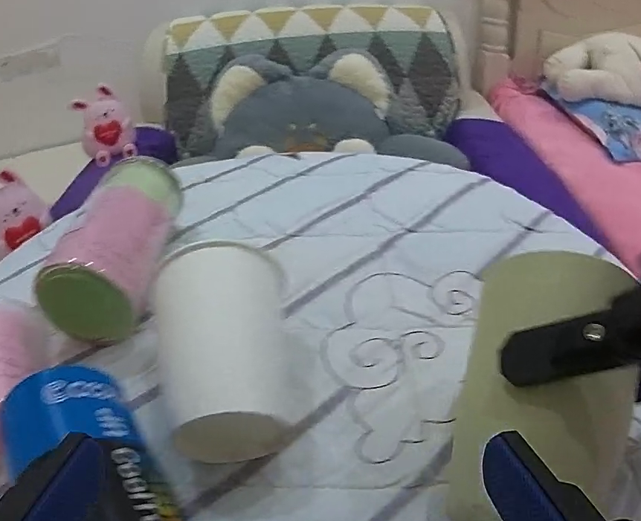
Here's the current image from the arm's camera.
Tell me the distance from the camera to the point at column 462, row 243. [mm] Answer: 325mm.
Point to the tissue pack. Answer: There isn't a tissue pack in this view.
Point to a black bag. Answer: I'd need a view that shows the black bag, and this one doesn't.
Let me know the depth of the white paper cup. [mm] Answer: 181mm.
